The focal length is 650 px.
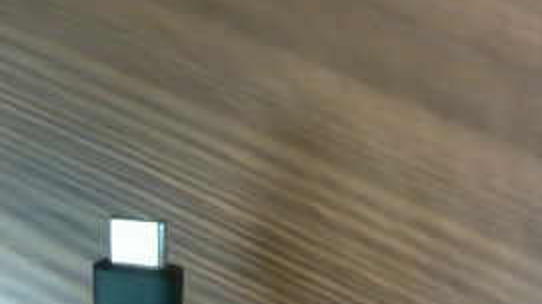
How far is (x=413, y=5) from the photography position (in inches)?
4.11

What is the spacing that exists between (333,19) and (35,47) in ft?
0.161

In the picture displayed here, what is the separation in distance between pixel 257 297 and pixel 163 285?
0.090 ft

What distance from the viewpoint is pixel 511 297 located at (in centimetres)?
10.7

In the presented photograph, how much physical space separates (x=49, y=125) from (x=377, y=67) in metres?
0.054

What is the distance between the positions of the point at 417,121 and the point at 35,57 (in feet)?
0.206

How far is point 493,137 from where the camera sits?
0.346 feet

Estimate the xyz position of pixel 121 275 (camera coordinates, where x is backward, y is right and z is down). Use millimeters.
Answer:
(-86, -20, 17)

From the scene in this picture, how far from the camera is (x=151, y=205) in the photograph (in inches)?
4.31

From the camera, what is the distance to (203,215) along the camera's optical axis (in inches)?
4.29

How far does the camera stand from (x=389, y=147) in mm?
106

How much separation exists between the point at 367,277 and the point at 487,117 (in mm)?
30

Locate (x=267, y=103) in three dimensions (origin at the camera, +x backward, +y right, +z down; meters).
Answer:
(-0.107, -0.001, -0.008)

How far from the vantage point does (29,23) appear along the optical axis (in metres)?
0.108

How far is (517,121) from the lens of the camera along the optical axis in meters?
0.105

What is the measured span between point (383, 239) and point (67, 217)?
53 mm

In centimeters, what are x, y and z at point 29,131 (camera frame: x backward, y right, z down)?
(-10.9, -4.2, -0.4)

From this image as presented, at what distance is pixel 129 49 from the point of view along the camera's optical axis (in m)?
0.107
